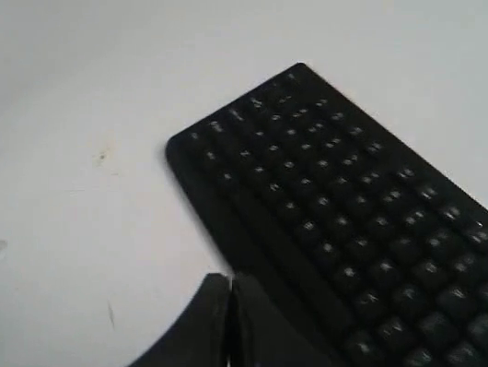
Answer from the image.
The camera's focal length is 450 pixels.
In which lateral direction, left or right, does the keyboard near [344, 212] sit relative to the gripper?

right

How far ahead of the fingertips is the keyboard near [344, 212], measured along the gripper's pointing direction?

17.0 cm

